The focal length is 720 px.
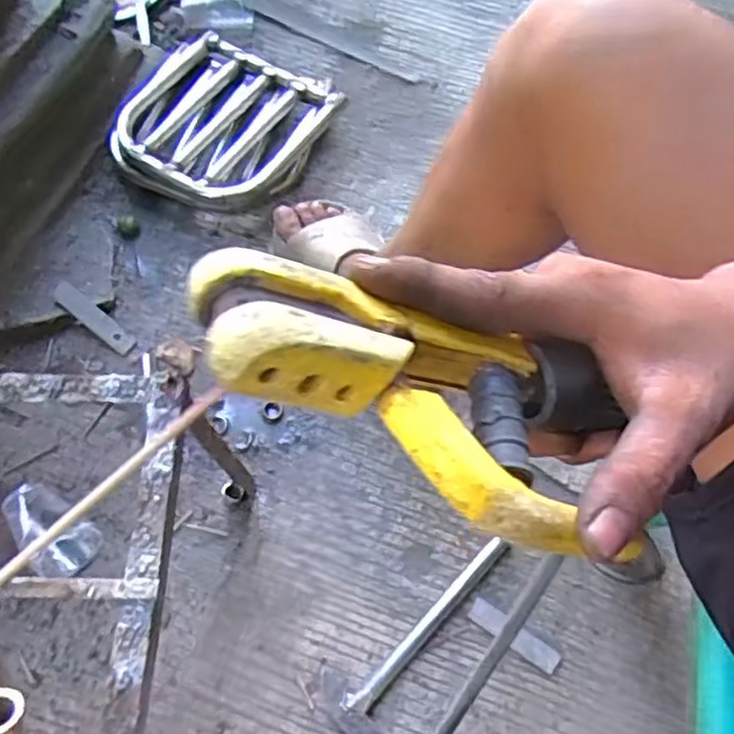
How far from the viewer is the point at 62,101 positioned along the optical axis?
3.011 ft

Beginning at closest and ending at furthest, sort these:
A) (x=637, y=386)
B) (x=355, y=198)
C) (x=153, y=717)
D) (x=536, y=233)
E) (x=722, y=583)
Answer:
(x=637, y=386)
(x=722, y=583)
(x=536, y=233)
(x=153, y=717)
(x=355, y=198)

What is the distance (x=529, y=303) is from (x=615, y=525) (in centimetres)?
7.8

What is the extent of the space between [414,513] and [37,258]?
568 millimetres

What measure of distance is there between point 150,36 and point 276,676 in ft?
2.95

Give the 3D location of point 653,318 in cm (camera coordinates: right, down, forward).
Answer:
(10.5, -1.8, 26.1)

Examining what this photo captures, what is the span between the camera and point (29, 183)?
0.90 m

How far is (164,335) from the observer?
893 millimetres

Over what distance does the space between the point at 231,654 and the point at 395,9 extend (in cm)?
95.8

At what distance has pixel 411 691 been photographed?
730mm

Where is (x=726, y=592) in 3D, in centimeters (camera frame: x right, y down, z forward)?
(22.0, 13.8, 44.0)

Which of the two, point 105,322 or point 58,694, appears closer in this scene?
point 58,694

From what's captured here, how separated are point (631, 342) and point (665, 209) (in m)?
0.16

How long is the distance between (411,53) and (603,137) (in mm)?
802

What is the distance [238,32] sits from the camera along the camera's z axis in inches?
43.97

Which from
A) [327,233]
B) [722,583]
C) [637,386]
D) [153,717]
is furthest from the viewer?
[327,233]

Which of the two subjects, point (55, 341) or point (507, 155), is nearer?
point (507, 155)

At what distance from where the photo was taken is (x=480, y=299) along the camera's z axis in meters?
0.24

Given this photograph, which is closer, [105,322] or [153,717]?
[153,717]

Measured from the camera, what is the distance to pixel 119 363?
889mm

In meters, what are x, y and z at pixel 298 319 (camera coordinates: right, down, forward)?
(-0.018, -0.013, 0.191)

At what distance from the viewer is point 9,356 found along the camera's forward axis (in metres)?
0.88

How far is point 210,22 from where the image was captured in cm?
111.5
